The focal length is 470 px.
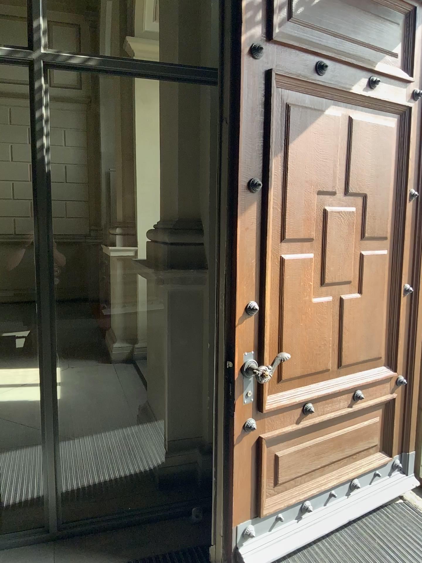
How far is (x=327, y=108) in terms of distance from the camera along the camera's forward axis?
7.02 feet

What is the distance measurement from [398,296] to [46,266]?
1.85 m

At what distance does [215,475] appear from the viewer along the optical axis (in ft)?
6.82

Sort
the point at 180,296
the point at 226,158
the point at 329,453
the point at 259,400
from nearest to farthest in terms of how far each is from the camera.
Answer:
the point at 226,158 < the point at 259,400 < the point at 329,453 < the point at 180,296

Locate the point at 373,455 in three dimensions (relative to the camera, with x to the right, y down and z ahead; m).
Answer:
(0.91, 1.00, 2.61)

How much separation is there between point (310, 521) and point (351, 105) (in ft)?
6.64

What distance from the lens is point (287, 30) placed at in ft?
6.49

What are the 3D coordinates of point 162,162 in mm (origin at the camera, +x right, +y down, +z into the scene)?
(-326, -772, 3213)

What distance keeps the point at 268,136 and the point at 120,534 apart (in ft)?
6.78

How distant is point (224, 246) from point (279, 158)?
45 centimetres

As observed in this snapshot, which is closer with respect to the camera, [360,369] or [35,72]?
[35,72]

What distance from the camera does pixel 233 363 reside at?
200 cm

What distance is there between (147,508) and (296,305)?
1397 mm

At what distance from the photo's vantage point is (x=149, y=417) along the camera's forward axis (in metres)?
3.42

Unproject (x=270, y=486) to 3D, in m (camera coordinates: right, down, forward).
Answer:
(0.28, 0.99, 2.20)

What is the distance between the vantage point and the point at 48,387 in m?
2.27

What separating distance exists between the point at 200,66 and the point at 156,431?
7.59ft

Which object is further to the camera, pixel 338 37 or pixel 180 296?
pixel 180 296

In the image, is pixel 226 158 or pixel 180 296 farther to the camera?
pixel 180 296

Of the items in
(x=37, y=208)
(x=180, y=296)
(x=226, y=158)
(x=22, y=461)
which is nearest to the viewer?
(x=226, y=158)

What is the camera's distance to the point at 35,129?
7.09 feet

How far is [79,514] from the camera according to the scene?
99.2 inches

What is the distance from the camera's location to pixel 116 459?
122 inches
